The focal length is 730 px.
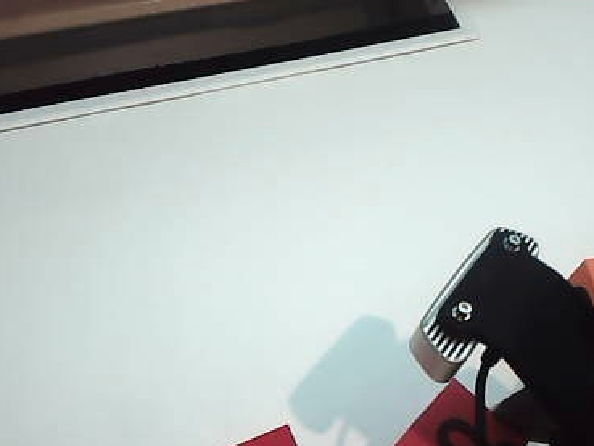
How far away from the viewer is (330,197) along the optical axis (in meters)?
0.499

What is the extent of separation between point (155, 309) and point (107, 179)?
10.1 cm

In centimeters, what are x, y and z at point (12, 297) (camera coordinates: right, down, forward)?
(-16.8, 4.4, 44.2)

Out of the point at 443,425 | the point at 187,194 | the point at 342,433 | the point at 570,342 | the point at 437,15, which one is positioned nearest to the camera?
the point at 570,342

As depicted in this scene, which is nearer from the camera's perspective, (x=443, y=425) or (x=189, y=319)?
(x=443, y=425)

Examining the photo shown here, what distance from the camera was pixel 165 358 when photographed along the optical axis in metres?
0.429

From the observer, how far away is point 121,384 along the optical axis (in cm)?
41.8

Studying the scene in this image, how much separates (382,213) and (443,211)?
43 mm

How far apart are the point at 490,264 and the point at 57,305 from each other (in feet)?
0.878

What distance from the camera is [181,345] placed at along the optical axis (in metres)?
0.434

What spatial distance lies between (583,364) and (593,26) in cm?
41.9

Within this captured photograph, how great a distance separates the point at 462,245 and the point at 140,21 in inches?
11.60

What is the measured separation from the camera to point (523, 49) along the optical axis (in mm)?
592

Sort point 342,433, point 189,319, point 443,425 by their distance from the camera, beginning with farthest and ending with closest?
1. point 189,319
2. point 342,433
3. point 443,425

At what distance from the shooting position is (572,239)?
497 mm

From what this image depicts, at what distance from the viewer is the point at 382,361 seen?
1.435 feet

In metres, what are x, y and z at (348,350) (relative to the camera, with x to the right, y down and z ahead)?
(0.031, 0.078, 0.440)

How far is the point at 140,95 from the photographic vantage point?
0.532 metres

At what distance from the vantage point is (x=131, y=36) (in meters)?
0.563

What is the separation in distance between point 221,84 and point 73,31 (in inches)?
4.60

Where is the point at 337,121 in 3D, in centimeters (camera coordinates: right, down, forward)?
(2.9, -7.3, 53.5)

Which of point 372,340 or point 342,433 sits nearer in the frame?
point 342,433

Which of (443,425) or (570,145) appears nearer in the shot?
(443,425)
